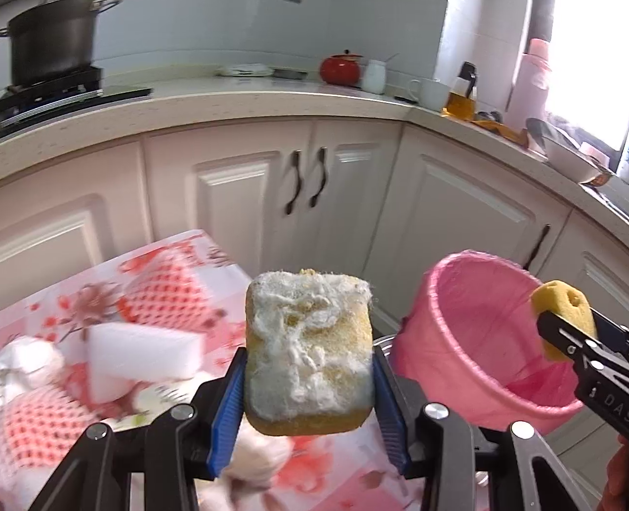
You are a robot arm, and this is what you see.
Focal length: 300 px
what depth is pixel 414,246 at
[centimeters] approximately 77.2 cm
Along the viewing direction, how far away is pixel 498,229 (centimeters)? approximately 58.1 cm
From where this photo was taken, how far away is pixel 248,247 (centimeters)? approximately 55.7 cm
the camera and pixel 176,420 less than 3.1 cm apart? no
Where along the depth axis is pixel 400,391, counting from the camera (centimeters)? approximately 8.3 cm
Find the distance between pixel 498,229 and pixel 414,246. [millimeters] approximately 242 mm
